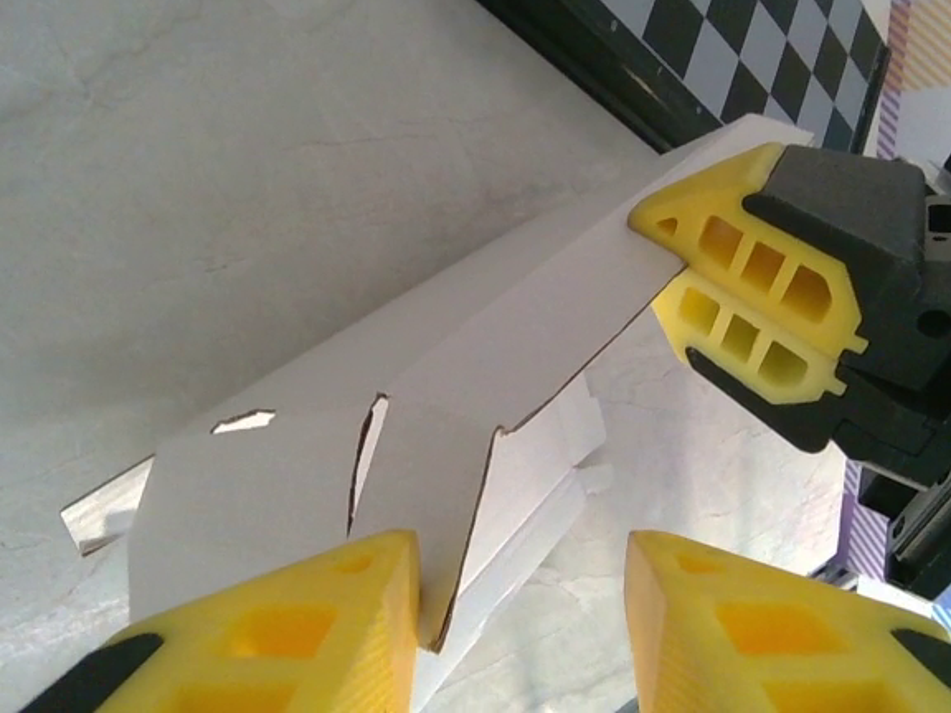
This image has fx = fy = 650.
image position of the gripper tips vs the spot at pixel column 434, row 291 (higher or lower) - Lower
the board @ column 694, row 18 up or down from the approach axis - Up
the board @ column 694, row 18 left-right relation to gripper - Right
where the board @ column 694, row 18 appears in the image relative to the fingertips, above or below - Above
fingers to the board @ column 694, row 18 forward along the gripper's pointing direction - 31.8 centimeters
